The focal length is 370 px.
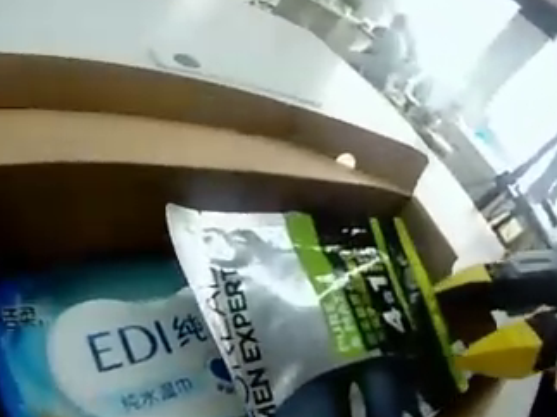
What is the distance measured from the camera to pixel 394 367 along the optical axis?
15.6cm

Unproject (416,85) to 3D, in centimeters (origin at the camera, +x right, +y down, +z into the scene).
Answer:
(169.4, -157.9, 412.9)

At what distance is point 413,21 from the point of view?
468.4 cm

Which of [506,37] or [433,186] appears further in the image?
[506,37]

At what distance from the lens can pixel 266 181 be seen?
17.7 cm

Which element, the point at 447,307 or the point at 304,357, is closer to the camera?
the point at 304,357

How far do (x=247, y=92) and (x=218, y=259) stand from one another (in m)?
0.222

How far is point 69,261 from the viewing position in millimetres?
142

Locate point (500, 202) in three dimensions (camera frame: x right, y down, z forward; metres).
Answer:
(0.702, -0.047, 1.002)

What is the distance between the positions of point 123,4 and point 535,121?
4.844 m

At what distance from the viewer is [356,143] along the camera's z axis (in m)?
0.325

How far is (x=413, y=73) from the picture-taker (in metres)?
4.124

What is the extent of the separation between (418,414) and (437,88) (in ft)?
14.855

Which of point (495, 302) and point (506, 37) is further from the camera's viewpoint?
point (506, 37)

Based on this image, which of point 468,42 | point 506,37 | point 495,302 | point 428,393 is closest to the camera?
point 428,393

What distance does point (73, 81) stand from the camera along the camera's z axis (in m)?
0.220

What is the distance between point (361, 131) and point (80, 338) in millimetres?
281

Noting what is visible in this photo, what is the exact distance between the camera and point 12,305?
0.113 meters

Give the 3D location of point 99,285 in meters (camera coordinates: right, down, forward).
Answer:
(-0.081, 0.032, 0.147)

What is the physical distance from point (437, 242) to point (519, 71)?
511.0cm

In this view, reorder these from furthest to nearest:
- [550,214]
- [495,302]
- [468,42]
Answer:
[468,42] → [550,214] → [495,302]

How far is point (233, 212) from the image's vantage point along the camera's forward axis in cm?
17.9

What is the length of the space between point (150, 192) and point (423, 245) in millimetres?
205
